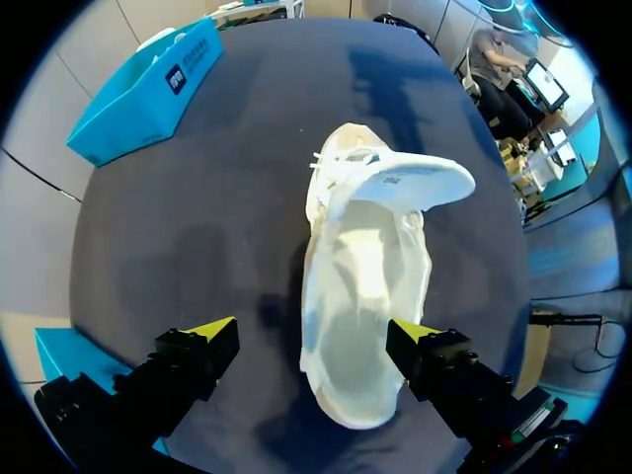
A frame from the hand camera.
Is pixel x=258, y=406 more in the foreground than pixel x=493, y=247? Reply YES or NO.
YES
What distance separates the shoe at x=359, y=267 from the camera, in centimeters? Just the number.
20.2
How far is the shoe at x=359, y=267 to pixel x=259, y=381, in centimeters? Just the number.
17.5
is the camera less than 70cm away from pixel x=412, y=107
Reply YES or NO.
YES
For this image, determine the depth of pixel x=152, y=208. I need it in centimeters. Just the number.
24.9
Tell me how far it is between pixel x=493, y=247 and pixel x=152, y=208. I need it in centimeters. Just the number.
52.3
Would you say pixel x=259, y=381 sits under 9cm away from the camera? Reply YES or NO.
NO
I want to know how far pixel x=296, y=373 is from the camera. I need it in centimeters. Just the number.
20.0
